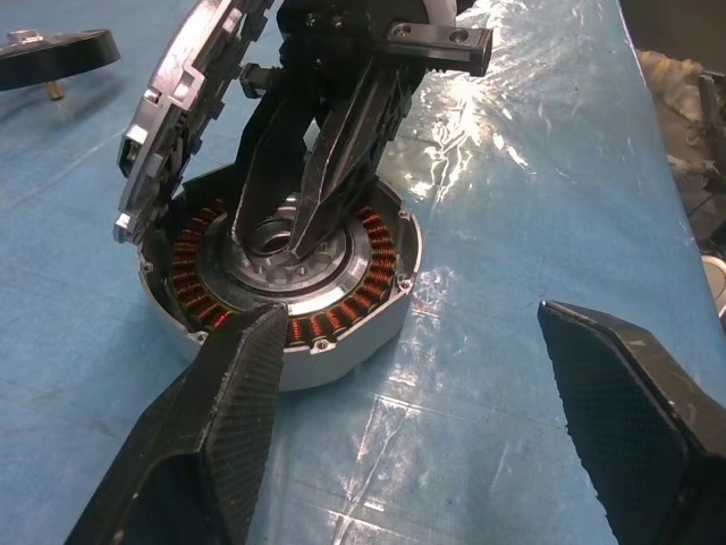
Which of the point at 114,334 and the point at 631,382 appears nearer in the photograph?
the point at 631,382

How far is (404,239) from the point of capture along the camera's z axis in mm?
154

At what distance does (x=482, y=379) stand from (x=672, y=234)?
5.30 inches

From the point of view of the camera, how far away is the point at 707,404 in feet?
0.21

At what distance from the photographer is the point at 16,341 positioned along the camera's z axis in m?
0.15

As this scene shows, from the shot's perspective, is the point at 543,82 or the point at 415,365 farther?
the point at 543,82

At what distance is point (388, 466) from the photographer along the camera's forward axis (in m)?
0.13

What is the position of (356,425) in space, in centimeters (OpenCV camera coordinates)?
(-0.3, 4.7, 13.9)

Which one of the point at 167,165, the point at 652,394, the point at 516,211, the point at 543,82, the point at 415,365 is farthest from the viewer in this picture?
the point at 543,82

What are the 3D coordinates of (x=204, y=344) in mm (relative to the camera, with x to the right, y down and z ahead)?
(-29, 12, 79)

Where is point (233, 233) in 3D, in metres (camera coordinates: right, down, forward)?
(-0.043, -0.013, 0.144)

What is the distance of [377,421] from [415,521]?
30mm

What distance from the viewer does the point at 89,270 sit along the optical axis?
0.572 feet

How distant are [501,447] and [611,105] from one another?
256 millimetres

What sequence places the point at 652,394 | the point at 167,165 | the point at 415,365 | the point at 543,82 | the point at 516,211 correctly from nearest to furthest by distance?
the point at 652,394 → the point at 167,165 → the point at 415,365 → the point at 516,211 → the point at 543,82

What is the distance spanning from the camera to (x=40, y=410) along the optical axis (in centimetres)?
13.7

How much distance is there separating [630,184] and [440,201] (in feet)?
0.35

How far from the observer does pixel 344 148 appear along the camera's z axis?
14.1cm

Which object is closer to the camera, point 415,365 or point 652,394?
point 652,394

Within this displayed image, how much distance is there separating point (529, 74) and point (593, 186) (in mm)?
127

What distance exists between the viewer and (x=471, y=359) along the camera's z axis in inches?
6.20

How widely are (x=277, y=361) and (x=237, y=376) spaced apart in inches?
0.96

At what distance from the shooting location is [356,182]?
14.9 centimetres
